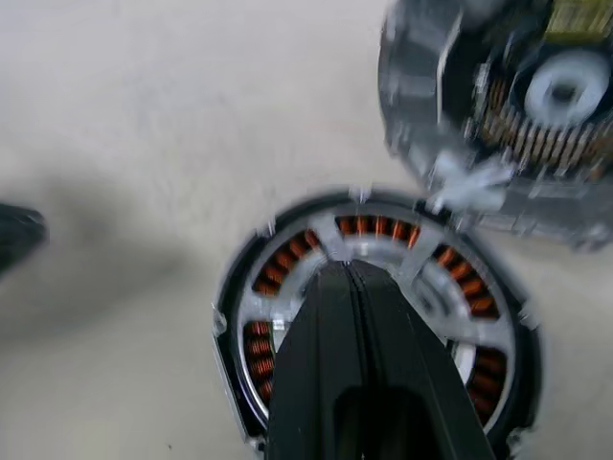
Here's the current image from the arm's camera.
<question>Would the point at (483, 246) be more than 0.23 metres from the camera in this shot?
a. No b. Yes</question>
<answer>a. No</answer>
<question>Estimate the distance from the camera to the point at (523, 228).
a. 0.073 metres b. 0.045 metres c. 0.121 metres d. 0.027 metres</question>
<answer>c. 0.121 metres</answer>
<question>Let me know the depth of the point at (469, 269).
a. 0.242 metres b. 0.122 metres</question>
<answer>b. 0.122 metres</answer>
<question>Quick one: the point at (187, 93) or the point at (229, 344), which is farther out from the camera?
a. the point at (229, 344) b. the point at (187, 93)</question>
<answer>b. the point at (187, 93)</answer>
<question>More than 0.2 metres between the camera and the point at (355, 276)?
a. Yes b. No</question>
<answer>b. No</answer>
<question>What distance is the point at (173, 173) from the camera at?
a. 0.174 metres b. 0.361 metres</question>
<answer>a. 0.174 metres</answer>
